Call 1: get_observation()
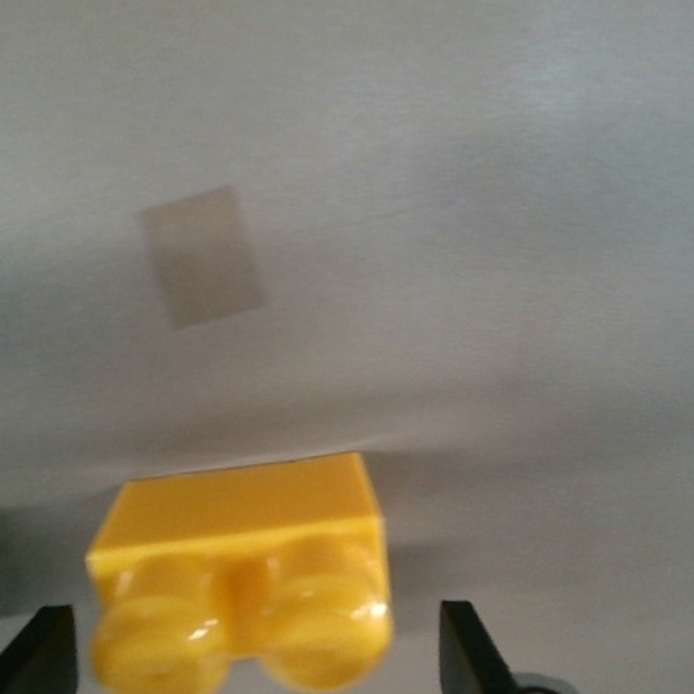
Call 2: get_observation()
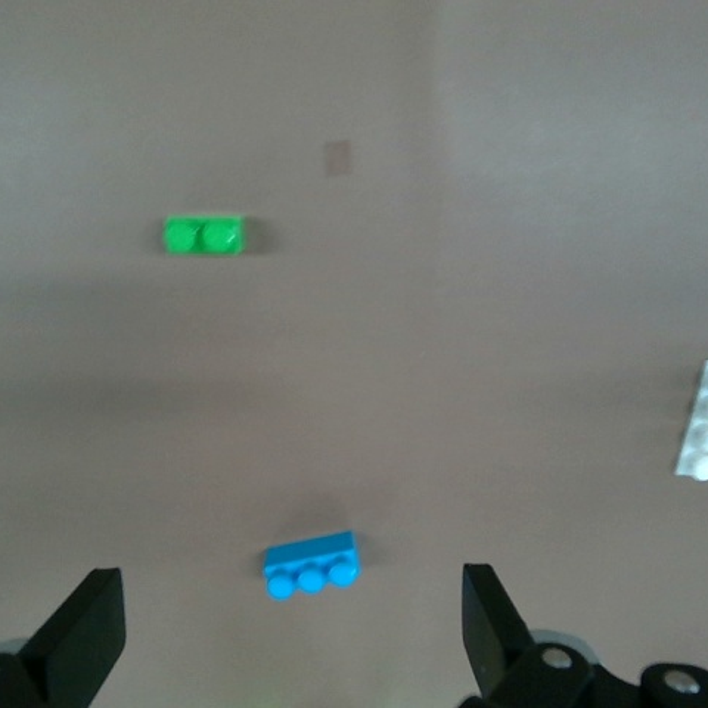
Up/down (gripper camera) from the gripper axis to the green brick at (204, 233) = up
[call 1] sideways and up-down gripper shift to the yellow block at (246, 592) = left by 0.001 metres; up by 0.020 metres
